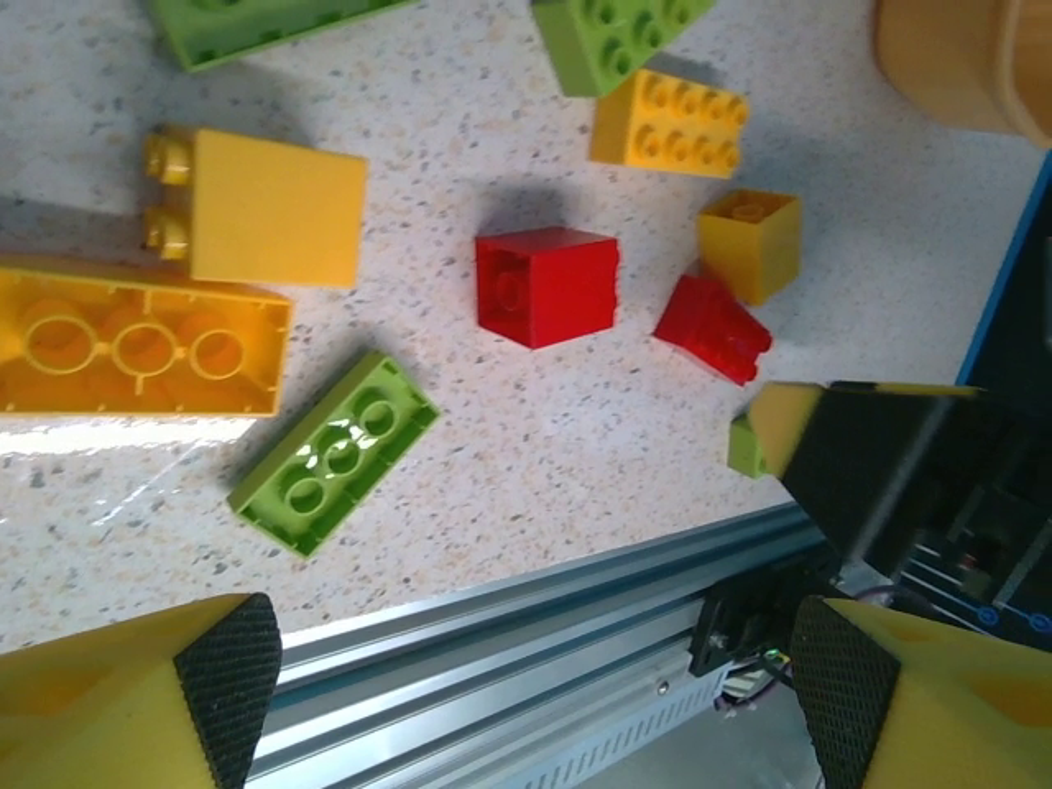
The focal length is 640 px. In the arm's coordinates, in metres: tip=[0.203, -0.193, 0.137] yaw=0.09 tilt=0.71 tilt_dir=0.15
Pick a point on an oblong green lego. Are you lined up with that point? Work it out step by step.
Oblong green lego: at (209, 33)
Spot straight below the gripper: (274, 396)
Gap right in the image ≈ 0.004 m
Gap up in the image ≈ 0.085 m
Image right, in the arm's axes = (cos(yaw), sin(yaw)) = (cos(0.09), sin(0.09)) = (0.996, 0.090)
Image up, in the arm's axes = (-sin(yaw), cos(yaw)) = (-0.090, 0.996)
Move = gap right · image right + gap up · image up = 0.004 · (0.996, 0.090) + 0.085 · (-0.090, 0.996) = (-0.004, 0.085) m
New position = tip + move = (0.203, -0.193) + (-0.004, 0.085) = (0.199, -0.108) m
Length of the move = √((-0.004)² + 0.085²) = 0.085 m
Lined up (within 0.02 m)? 0.085 ≥ 0.02, so no
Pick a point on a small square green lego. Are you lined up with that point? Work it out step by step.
Small square green lego: at (743, 447)
Spot straight below the gripper: (274, 396)
Gap right in the image ≈ 0.252 m
Gap up in the image ≈ -0.112 m
Image right, in the arm's axes = (cos(yaw), sin(yaw)) = (cos(0.09), sin(0.09)) = (0.996, 0.090)
Image up, in the arm's axes = (-sin(yaw), cos(yaw)) = (-0.090, 0.996)
Move = gap right · image right + gap up · image up = 0.252 · (0.996, 0.090) + (-0.112) · (-0.090, 0.996) = (0.261, -0.089) m
New position = tip + move = (0.203, -0.193) + (0.261, -0.089) = (0.464, -0.282) m
Length of the move = √(0.261² + (-0.089)²) = 0.276 m
Lined up (within 0.02 m)? 0.276 ≥ 0.02, so no
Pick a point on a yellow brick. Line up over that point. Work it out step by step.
Yellow brick: at (669, 124)
Spot straight below the gripper: (274, 396)
Gap right in the image ≈ 0.152 m
Gap up in the image ≈ 0.062 m
Image right, in the arm's axes = (cos(yaw), sin(yaw)) = (cos(0.09), sin(0.09)) = (0.996, 0.090)
Image up, in the arm's axes = (-sin(yaw), cos(yaw)) = (-0.090, 0.996)
Move = gap right · image right + gap up · image up = 0.152 · (0.996, 0.090) + 0.062 · (-0.090, 0.996) = (0.146, 0.075) m
New position = tip + move = (0.203, -0.193) + (0.146, 0.075) = (0.349, -0.118) m
Length of the move = √(0.146² + 0.075²) = 0.164 m
Lined up before moving (within 0.02 m)? 0.164 ≥ 0.02, so no
